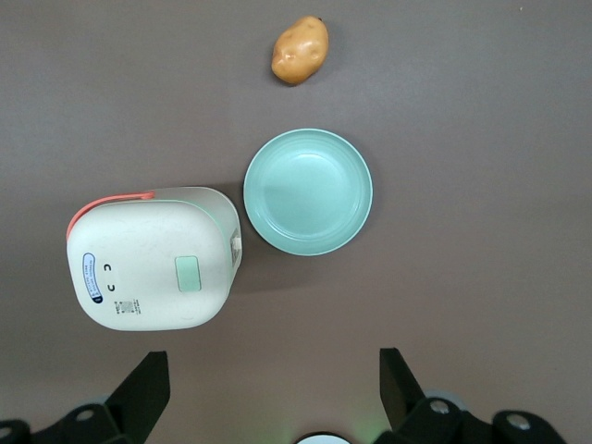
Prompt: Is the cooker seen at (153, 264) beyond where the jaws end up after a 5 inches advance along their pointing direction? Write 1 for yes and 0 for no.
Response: 1

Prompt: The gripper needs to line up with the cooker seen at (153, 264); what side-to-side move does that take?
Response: 6.4 inches to the left.

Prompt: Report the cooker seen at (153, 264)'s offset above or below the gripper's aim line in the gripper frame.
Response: 1.1 inches down.

